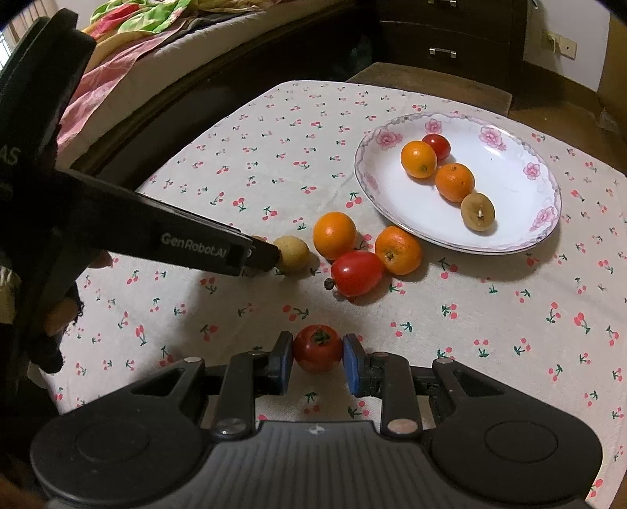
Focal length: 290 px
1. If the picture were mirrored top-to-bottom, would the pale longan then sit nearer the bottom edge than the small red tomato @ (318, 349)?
Yes.
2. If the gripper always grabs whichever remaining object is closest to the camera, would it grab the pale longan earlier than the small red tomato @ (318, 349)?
No.
